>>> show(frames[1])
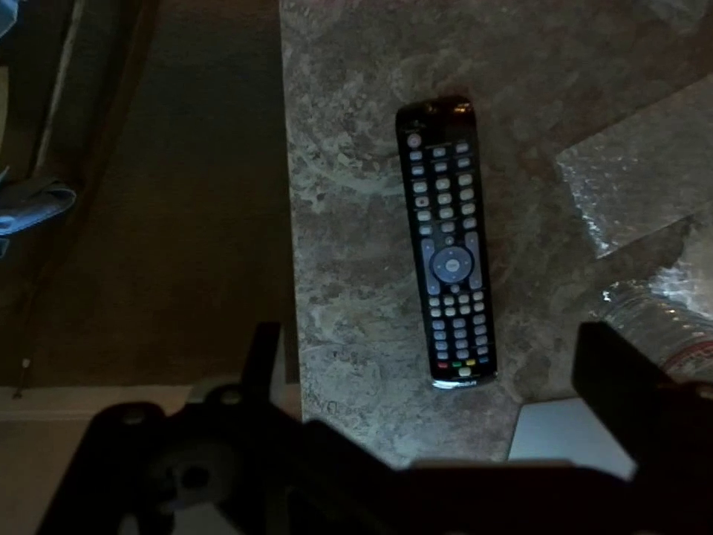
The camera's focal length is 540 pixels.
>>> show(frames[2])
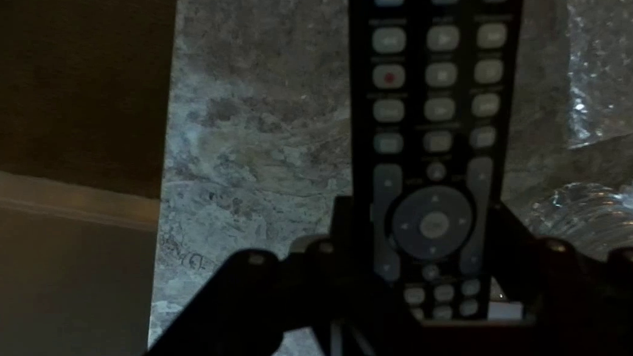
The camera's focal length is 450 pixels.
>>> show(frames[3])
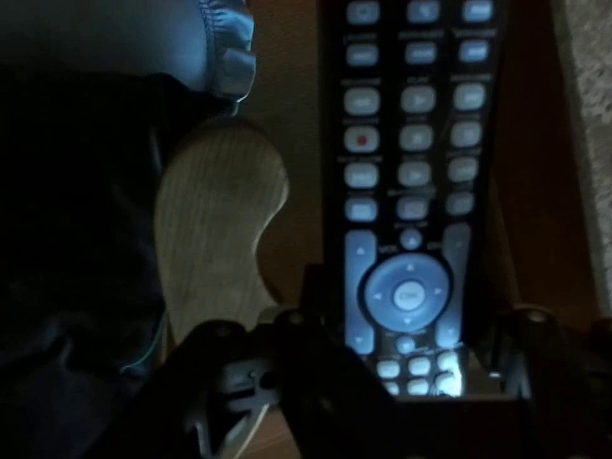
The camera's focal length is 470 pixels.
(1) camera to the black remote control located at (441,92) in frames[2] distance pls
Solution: 12.4 centimetres.
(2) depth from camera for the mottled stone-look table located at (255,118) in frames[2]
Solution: 23.9 centimetres.
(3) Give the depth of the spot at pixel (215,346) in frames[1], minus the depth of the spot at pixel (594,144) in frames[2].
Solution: 81.5 centimetres.
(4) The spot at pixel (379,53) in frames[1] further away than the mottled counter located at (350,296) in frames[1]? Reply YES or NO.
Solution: NO.
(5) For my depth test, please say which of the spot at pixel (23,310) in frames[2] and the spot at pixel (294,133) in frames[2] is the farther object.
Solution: The spot at pixel (23,310) in frames[2].
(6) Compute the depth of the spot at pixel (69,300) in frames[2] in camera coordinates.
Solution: 69.1 centimetres.
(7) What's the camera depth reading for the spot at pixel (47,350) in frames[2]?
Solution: 61.1 centimetres.
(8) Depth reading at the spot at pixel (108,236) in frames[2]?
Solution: 83.2 centimetres.
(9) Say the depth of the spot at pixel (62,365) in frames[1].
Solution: 106.2 centimetres.
